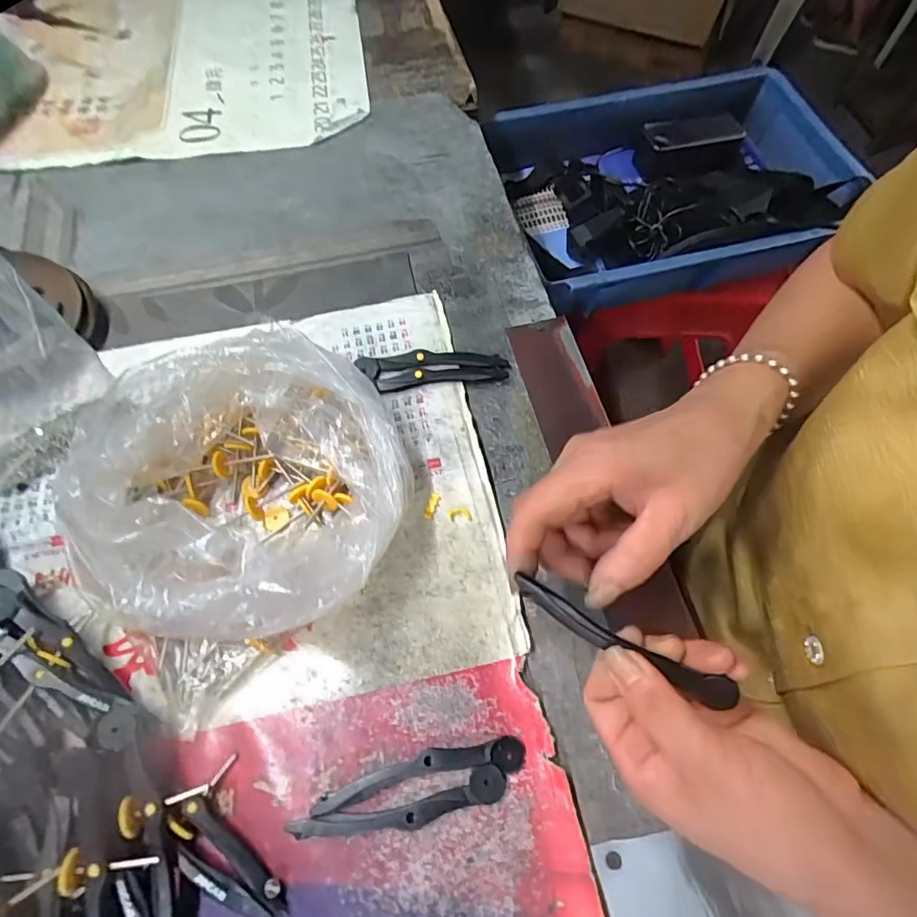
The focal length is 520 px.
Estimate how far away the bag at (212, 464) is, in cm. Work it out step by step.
Edges: (56, 484), (411, 484)
True size ≈ 21.2 cm
Apparent size = 411 - 56 = 355 px
Depth = focal length · true size / apparent size = 520 · 21.2 / 355 = 31.1 cm
